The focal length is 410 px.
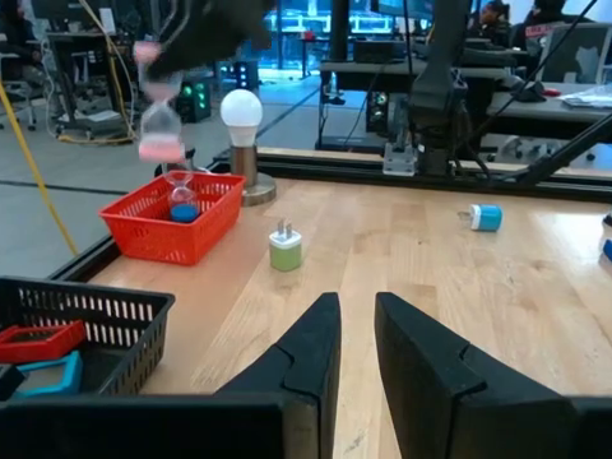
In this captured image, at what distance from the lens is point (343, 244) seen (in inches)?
19.54

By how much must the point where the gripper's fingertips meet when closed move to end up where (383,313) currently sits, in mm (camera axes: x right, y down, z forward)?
(5, -2, -17)

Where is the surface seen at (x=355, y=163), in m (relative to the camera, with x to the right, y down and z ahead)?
(0.086, -0.114, 0.720)

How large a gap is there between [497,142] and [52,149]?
12.951 feet

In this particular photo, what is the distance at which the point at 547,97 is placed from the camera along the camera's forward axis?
1038mm

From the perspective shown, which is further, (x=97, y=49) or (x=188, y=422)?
(x=97, y=49)

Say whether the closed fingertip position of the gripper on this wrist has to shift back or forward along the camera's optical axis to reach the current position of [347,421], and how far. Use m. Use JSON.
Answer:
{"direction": "forward", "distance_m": 0.164}

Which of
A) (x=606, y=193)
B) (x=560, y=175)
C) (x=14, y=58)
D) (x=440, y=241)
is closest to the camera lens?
(x=440, y=241)

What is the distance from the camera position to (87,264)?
1.389 ft

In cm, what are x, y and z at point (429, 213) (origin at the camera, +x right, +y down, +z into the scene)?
(17.2, -2.2, 57.3)

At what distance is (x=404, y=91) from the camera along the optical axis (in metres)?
1.037

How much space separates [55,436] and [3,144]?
4783 millimetres

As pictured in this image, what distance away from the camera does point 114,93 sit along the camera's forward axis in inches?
160.63

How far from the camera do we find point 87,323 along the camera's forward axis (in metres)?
0.323

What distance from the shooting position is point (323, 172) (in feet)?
2.267

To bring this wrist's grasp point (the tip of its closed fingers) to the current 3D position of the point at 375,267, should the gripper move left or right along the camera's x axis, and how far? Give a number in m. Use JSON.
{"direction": "right", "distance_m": 0.063}

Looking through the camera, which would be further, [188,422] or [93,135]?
[93,135]

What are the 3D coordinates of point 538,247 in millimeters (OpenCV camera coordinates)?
(279, 22, 485)

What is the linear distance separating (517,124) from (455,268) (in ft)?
2.205

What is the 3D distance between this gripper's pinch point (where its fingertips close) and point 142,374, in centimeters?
23.6

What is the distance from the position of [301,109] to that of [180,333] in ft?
15.038

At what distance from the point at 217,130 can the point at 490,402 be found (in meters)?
4.101

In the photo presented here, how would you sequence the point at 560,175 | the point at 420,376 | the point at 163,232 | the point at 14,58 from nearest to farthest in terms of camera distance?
the point at 420,376 → the point at 163,232 → the point at 560,175 → the point at 14,58

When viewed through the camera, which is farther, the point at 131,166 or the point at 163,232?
the point at 131,166

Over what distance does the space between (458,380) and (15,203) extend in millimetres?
3222

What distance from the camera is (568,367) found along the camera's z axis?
0.313m

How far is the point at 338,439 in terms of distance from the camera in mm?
260
